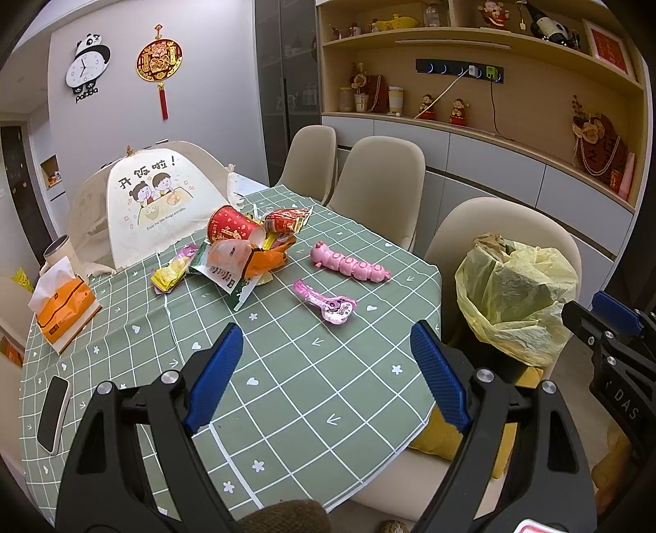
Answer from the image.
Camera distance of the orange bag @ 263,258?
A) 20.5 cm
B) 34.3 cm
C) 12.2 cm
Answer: B)
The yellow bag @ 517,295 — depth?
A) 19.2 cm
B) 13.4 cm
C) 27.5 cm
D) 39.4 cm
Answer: C)
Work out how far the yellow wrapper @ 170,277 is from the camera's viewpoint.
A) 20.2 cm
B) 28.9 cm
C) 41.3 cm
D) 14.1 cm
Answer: C)
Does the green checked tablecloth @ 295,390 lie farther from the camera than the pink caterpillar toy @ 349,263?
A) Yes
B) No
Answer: B)
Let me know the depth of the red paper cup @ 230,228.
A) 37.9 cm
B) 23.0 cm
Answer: A)
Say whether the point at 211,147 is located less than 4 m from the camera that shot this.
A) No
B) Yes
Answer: B)
